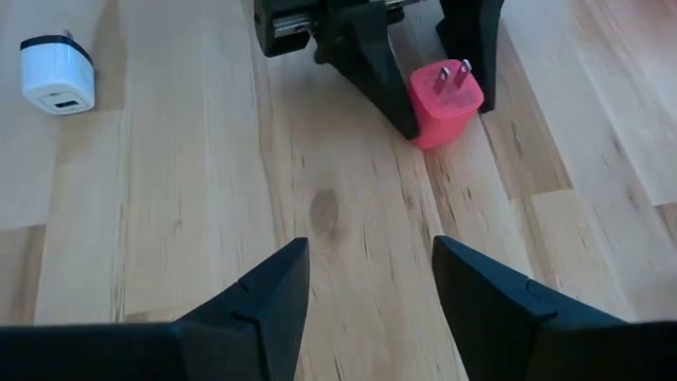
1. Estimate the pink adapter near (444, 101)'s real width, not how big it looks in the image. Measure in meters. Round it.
0.04 m
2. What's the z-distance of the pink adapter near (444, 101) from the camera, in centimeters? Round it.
18 cm
